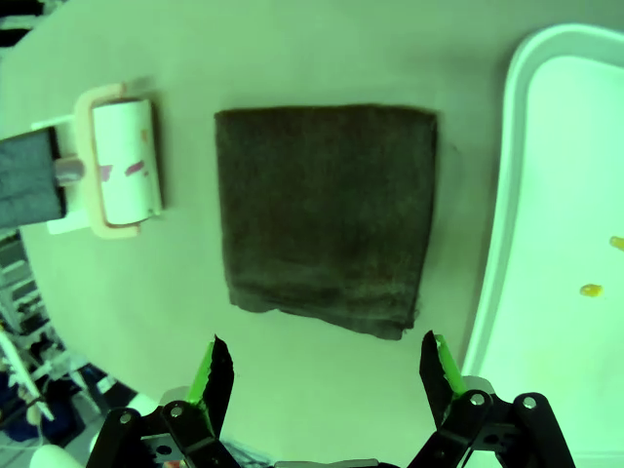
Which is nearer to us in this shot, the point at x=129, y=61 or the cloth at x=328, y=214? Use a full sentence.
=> Weighing the point at x=129, y=61 against the cloth at x=328, y=214 for camera distance, the nearer is the cloth at x=328, y=214.
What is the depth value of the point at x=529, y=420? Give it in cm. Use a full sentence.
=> In this image, the depth of the point at x=529, y=420 is roughly 7.5 centimeters.
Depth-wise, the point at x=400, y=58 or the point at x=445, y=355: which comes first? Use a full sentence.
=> Between the point at x=400, y=58 and the point at x=445, y=355, the one that comes first in depth is the point at x=445, y=355.
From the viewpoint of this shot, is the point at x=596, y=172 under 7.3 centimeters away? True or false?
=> False.
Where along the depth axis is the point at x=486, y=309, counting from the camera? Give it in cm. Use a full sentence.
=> From where the picture was taken, the point at x=486, y=309 is about 20.3 centimeters away.
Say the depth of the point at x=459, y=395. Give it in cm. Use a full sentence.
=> The point at x=459, y=395 sits 9.0 centimeters from the camera.
